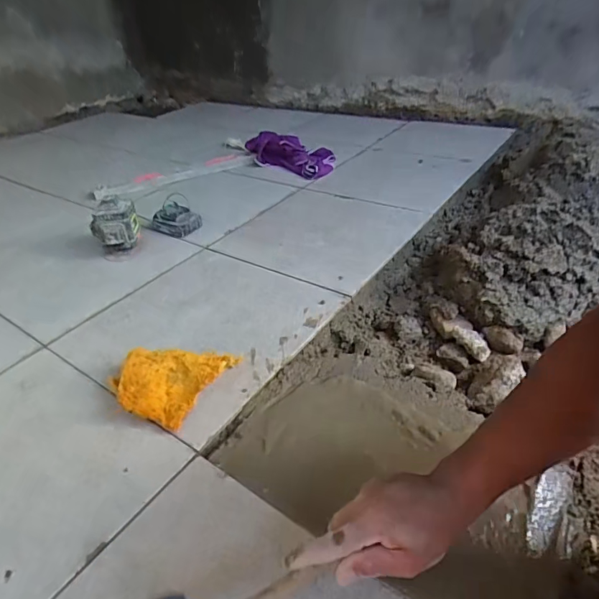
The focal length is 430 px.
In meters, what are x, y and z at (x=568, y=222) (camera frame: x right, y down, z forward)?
(0.530, -0.152, 0.851)

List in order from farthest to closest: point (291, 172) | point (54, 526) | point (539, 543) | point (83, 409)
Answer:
point (291, 172), point (83, 409), point (54, 526), point (539, 543)

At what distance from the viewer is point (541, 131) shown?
1.572m

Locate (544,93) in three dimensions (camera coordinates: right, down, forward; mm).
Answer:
(852, -719, 1504)

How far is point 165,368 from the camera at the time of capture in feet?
2.116

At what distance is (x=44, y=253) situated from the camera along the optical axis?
3.537ft

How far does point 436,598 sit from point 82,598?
1.180 feet

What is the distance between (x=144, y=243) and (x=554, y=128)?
147.1 cm

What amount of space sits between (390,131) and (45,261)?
129.7cm

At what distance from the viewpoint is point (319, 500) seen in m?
0.506

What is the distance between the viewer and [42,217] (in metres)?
1.337

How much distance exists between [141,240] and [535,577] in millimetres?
959

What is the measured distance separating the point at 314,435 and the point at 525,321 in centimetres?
45.1

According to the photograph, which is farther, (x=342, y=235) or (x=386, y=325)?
(x=342, y=235)

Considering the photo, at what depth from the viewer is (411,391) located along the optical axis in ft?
2.050

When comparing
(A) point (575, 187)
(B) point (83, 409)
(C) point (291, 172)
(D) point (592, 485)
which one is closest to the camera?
(D) point (592, 485)

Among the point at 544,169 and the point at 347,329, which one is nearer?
the point at 347,329

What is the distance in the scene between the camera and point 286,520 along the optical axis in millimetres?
492

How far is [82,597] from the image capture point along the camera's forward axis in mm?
447

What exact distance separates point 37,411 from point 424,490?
1.890 feet

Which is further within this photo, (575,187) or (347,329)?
(575,187)

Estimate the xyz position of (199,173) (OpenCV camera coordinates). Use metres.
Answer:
(-0.320, -0.402, 1.378)

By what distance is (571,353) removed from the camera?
388 mm
